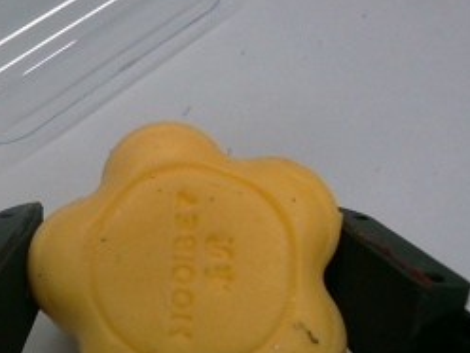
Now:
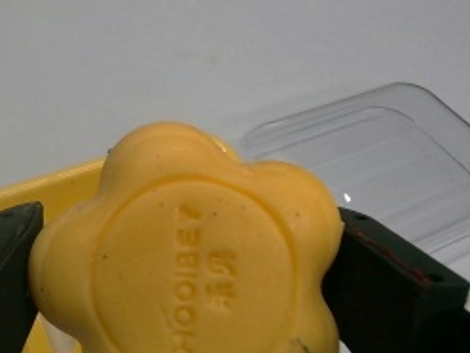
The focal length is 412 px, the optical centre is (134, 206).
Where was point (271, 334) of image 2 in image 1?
moved
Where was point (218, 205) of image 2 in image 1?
moved
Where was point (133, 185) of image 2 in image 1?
moved
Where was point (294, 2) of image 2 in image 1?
out of view
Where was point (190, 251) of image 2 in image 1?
moved
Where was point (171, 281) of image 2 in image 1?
moved
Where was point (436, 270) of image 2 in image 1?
on the gripper
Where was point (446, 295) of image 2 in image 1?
on the gripper
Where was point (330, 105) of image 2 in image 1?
out of view
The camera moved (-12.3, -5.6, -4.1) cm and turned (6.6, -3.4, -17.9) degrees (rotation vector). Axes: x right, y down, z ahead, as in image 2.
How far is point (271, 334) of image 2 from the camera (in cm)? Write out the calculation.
Same point in image 1: it moved, so can't triangulate
Depth ≈ 6.8 cm
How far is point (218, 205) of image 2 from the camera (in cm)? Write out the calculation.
Same point in image 1: it moved, so can't triangulate
Depth ≈ 6.8 cm
